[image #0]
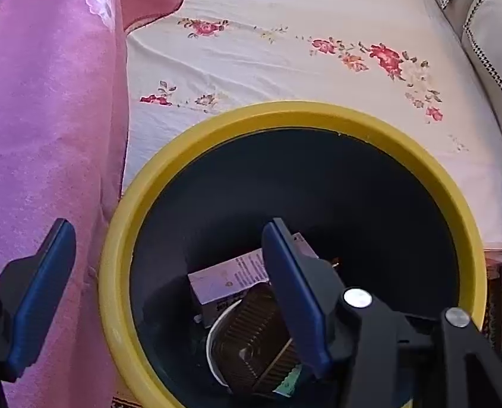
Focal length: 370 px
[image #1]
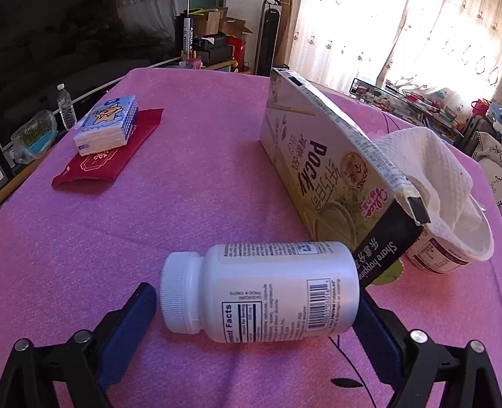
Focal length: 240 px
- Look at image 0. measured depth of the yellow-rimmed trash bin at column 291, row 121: 248 mm
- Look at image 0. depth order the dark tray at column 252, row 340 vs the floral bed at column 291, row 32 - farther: The floral bed
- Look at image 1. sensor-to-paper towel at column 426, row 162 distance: 131 mm
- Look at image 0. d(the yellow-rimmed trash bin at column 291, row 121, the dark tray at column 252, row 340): 153 mm
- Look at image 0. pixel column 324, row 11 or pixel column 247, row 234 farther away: Pixel column 324, row 11
